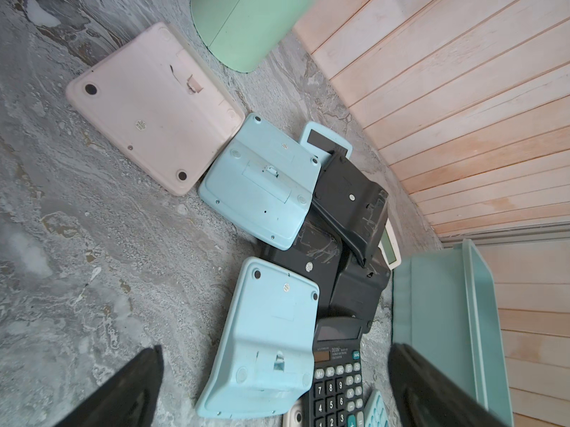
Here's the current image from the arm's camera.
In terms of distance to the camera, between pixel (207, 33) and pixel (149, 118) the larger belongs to pixel (207, 33).
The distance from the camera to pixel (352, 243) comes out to 33.1 centimeters.
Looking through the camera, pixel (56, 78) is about 18.4 centimeters away.
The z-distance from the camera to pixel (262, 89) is 34.6 centimeters.
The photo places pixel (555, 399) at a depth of 57.3 centimeters.
